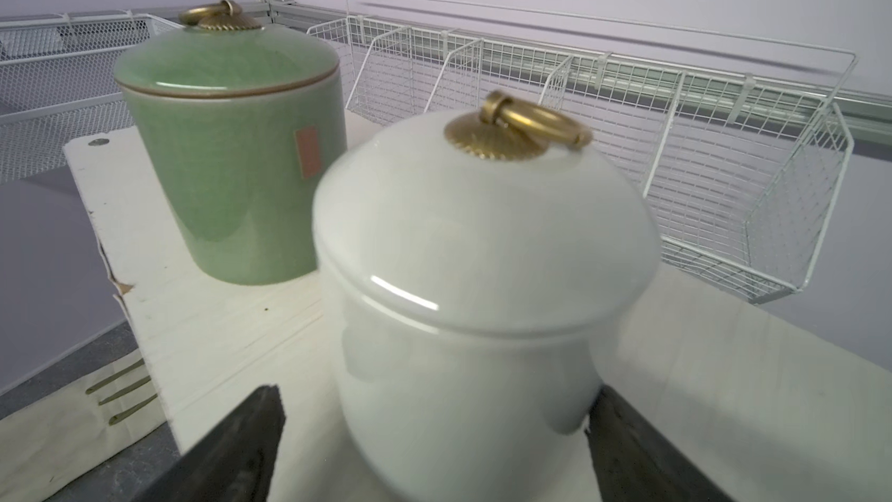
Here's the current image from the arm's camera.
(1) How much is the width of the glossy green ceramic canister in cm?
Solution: The glossy green ceramic canister measures 7.5 cm across.
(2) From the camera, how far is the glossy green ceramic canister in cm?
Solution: The estimated depth of the glossy green ceramic canister from the camera is 11.4 cm.
